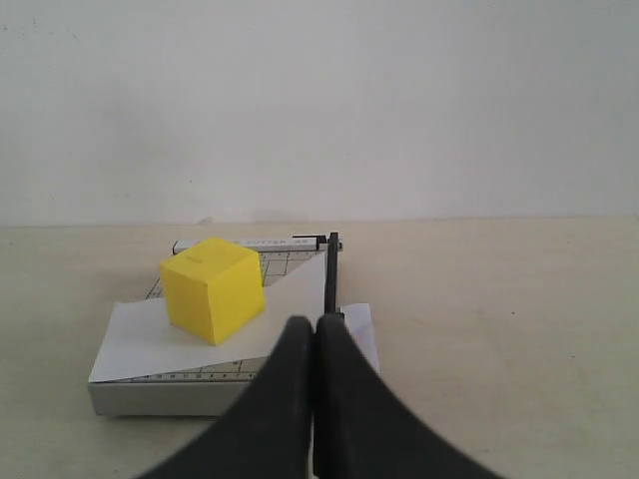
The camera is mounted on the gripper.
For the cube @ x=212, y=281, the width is 8.3 centimeters.
